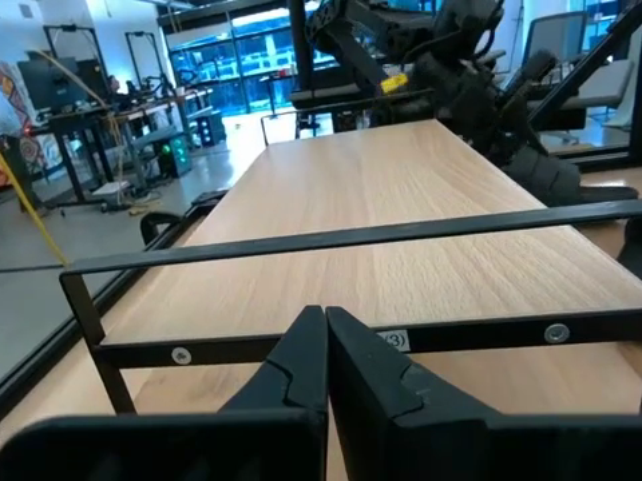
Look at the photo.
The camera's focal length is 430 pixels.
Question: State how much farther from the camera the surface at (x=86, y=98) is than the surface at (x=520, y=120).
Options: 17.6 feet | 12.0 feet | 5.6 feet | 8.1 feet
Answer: 12.0 feet

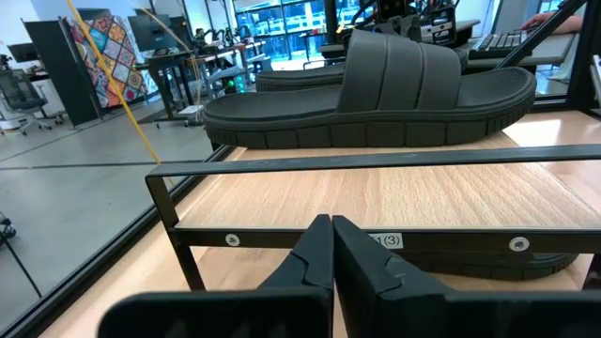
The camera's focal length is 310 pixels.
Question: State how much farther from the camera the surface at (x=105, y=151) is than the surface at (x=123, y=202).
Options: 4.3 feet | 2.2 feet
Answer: 4.3 feet

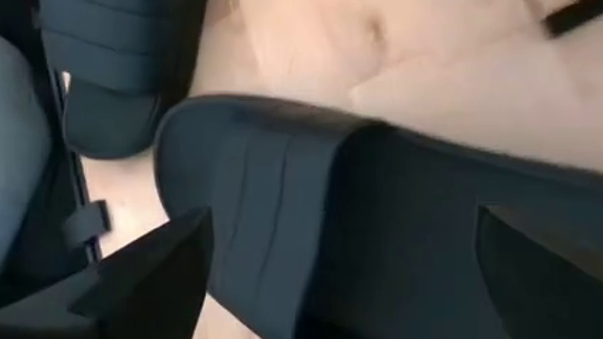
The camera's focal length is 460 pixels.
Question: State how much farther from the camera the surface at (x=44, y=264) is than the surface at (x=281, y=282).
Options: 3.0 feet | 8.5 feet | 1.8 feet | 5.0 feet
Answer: 1.8 feet

